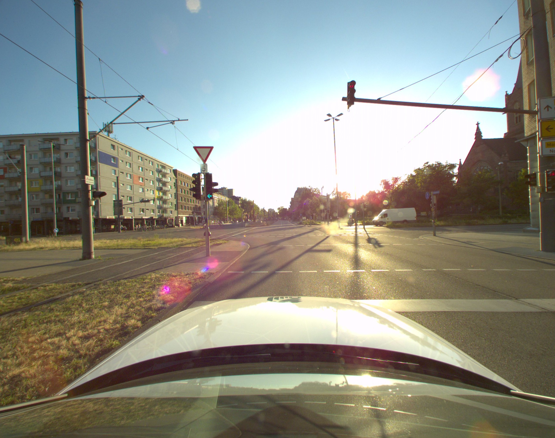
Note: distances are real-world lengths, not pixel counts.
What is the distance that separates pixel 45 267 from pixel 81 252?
149 inches

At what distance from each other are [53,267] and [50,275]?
4.96 feet

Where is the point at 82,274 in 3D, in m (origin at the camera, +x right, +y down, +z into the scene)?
(-6.13, 1.74, 6.41)

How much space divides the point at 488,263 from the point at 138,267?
1166 cm

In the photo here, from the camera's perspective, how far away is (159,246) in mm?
12713

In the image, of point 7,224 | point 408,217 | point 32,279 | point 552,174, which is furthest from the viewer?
point 552,174

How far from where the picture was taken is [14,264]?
8.05 meters

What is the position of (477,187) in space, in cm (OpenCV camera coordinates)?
(3972, -609, 4214)

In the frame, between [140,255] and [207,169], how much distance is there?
210 inches

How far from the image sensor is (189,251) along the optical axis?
10736 millimetres

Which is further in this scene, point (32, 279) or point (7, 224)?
point (7, 224)

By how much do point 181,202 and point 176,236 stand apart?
62147mm

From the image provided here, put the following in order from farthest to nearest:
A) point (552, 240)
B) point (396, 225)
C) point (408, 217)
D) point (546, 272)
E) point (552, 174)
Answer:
1. point (552, 174)
2. point (408, 217)
3. point (396, 225)
4. point (552, 240)
5. point (546, 272)

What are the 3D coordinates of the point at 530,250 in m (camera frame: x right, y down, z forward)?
(10.24, 1.35, 8.54)

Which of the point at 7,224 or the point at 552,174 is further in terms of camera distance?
the point at 552,174

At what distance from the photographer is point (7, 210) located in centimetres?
4347

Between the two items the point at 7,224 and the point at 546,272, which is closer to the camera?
the point at 546,272

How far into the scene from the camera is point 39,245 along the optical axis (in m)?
13.7

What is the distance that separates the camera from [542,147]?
811 centimetres

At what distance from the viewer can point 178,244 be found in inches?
550

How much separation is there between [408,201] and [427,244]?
67033 millimetres

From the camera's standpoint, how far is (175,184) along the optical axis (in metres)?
74.8

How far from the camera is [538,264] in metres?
6.53
